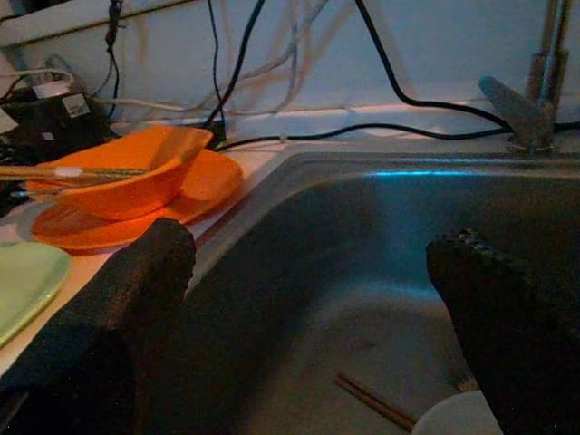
Of the spot at pixel (452, 67) and the spot at pixel (504, 330), the lower depth value goes to the spot at pixel (504, 330).
Of the spot at pixel (307, 202) and the spot at pixel (131, 48), the lower depth value goes to the spot at pixel (307, 202).
Of the spot at pixel (346, 307) and the spot at pixel (221, 81), the lower depth value goes to the spot at pixel (346, 307).
Taking depth into account, the spot at pixel (452, 67) and the spot at pixel (221, 81) are 31 cm apart.
From the lens, the spot at pixel (403, 285) is about 44 cm away.
